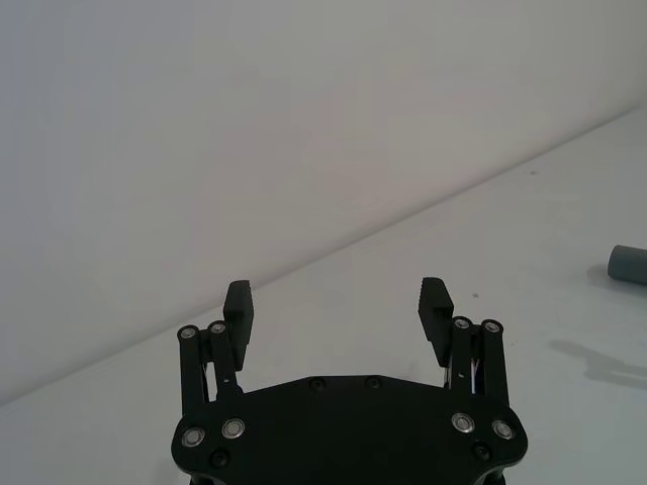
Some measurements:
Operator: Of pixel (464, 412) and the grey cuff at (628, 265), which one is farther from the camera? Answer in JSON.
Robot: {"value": "grey cuff at (628, 265)"}
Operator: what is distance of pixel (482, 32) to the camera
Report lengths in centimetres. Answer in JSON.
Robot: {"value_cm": 49.5}
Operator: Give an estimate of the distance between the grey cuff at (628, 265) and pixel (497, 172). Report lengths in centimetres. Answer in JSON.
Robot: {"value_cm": 30.6}
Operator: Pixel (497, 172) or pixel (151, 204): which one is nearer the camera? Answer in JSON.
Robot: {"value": "pixel (151, 204)"}
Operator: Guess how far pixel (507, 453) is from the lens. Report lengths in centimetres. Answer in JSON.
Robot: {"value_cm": 9.5}
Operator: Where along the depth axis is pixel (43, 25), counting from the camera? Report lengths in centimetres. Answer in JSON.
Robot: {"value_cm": 29.2}
